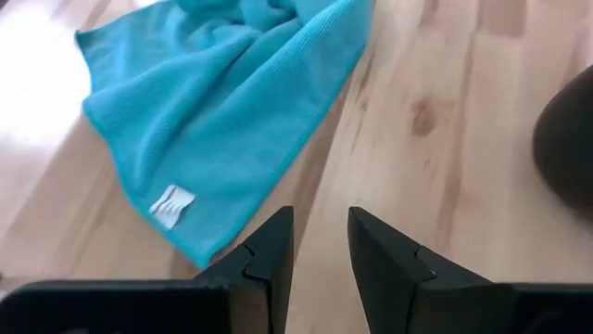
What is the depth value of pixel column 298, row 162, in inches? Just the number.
9.3
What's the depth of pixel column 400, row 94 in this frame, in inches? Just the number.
9.9
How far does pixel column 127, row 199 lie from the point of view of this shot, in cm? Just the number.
23.6
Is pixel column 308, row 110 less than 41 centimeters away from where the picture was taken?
yes
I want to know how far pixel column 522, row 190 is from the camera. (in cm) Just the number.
21.6
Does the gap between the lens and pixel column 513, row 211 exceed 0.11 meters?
yes
